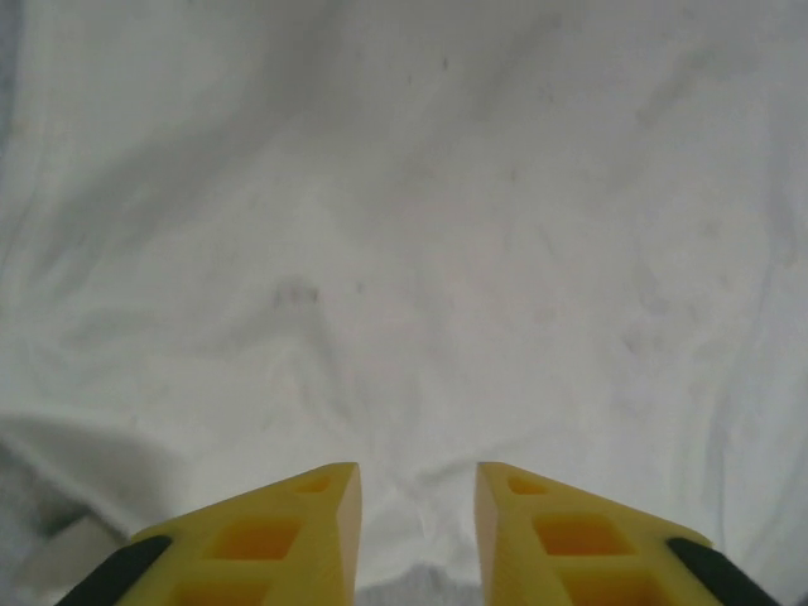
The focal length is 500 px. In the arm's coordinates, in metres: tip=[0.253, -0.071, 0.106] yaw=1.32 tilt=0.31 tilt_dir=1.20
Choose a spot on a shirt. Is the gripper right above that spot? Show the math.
Shirt: at (404, 253)
Where the gripper would land: (334, 285)
Offset right in the picture ≈ 0.026 m
Offset up in the picture ≈ 0.009 m
Picture right, in the arm's axes = (cos(yaw), sin(yaw)) = (cos(1.32), sin(1.32)) = (0.248, 0.969)
Picture up, in the arm's axes = (-sin(yaw), cos(yaw)) = (-0.969, 0.248)
Move = offset right × picture right + offset up × picture up = 0.026 × (0.248, 0.969) + 0.009 × (-0.969, 0.248) = (-0.002, 0.027) m
Goal = tip + move = (0.253, -0.071) + (-0.002, 0.027) = (0.251, -0.044) m
Distance to move = √((-0.002)² + 0.027²) = 0.027 m
Lined up (within 0.02 m)? 0.027 ≥ 0.02, so no
